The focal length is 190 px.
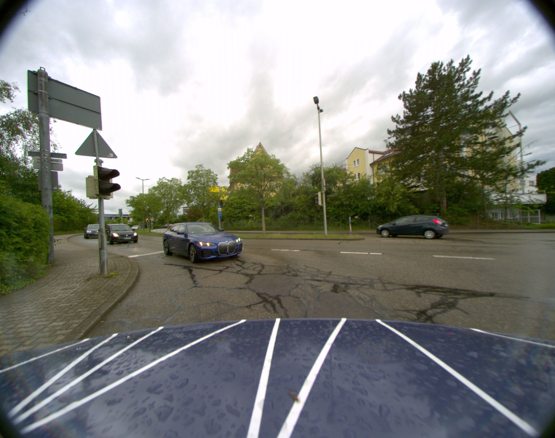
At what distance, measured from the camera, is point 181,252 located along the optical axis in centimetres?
745

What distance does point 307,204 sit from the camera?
24.5 metres

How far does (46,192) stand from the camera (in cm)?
703

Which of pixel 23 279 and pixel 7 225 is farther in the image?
pixel 23 279

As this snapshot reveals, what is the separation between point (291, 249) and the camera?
8.92 m

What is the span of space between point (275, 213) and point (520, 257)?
2447 cm

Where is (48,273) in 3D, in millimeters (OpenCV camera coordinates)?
(-6469, 1455, 5479)

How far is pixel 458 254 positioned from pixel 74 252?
18.0 m

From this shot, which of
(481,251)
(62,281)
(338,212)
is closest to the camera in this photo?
(62,281)

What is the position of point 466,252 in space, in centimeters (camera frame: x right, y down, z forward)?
(644, 107, 667)

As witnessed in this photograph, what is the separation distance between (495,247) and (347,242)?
5481mm

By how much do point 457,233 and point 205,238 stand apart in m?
12.9

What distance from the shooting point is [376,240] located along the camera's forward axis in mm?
10411

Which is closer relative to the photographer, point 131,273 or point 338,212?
point 131,273

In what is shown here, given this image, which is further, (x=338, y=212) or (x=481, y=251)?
(x=338, y=212)

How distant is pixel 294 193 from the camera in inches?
942

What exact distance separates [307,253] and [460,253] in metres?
5.13

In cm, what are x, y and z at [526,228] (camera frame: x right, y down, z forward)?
(1952, 60, 1532)

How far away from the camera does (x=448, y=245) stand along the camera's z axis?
822 centimetres

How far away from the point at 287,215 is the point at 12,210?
73.4 ft

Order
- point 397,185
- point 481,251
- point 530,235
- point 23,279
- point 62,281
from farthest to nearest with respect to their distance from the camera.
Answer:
point 397,185
point 530,235
point 481,251
point 62,281
point 23,279

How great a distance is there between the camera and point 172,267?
6.94m

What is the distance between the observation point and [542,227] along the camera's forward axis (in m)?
15.4
